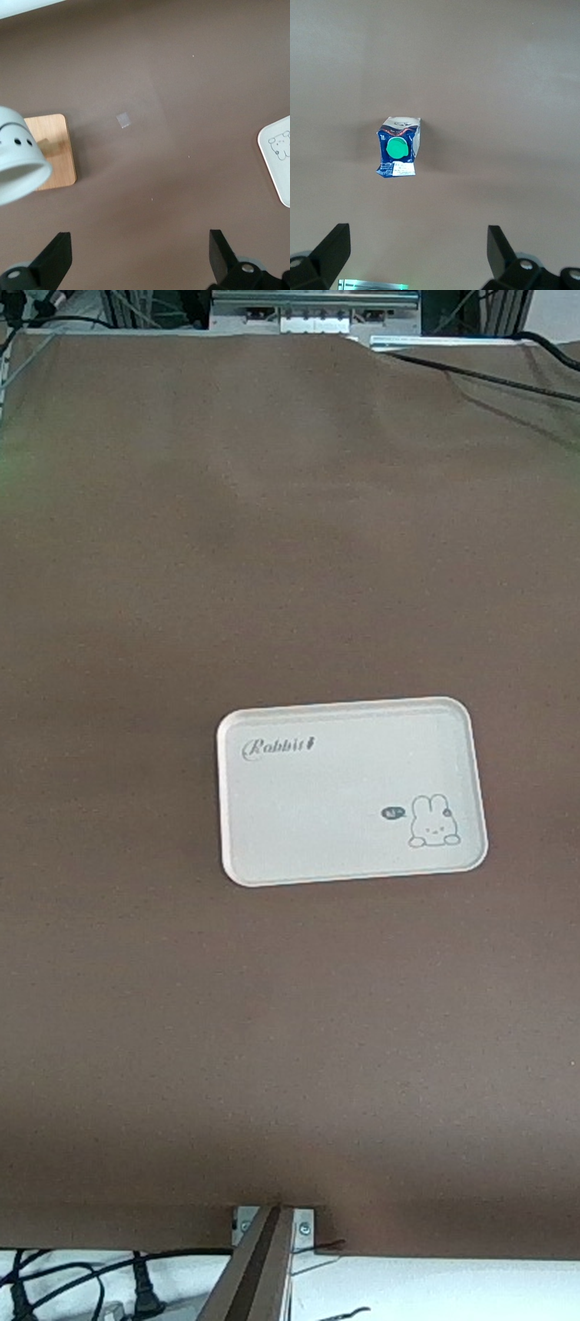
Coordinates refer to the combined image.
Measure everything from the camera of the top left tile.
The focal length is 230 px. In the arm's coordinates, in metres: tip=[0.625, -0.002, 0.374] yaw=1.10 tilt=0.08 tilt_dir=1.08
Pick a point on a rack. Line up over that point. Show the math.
Rack: pixel (63, 153)
Spot straight below the gripper: (138, 160)
Gap right in the picture ≈ -0.166 m
Gap up in the picture ≈ 0.021 m
Picture right, in the arm's axes = (cos(yaw), sin(yaw)) = (cos(1.10), sin(1.10)) = (0.454, 0.891)
Picture up, in the arm's axes = (-sin(yaw), cos(yaw)) = (-0.891, 0.454)
Move = gap right × picture right + gap up × picture up = -0.166 × (0.454, 0.891) + 0.021 × (-0.891, 0.454) = (-0.094, -0.138) m
Goal = tip + move = (0.625, -0.002) + (-0.094, -0.138) = (0.531, -0.140) m
Distance to move = √((-0.094)² + (-0.138)²) = 0.167 m
Lined up already (within 0.02 m)? 0.167 ≥ 0.02, so no
